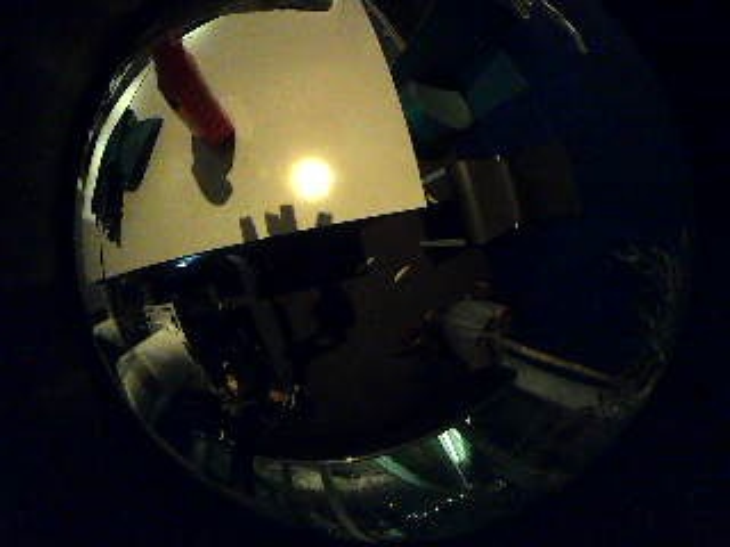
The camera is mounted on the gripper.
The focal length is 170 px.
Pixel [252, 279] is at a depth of 61.2 centimetres.
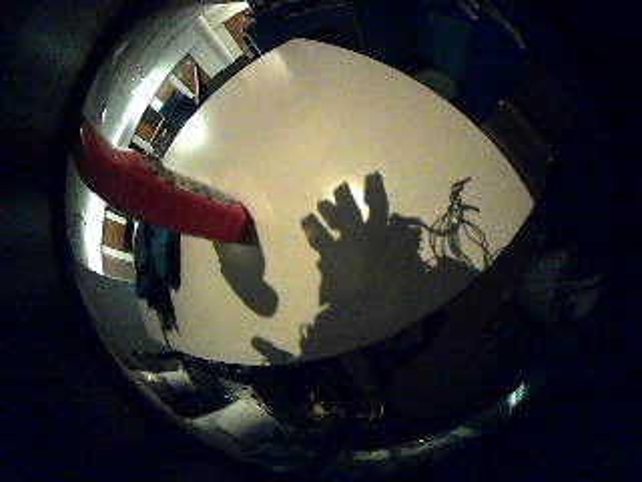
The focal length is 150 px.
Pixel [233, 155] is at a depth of 20.7 centimetres.
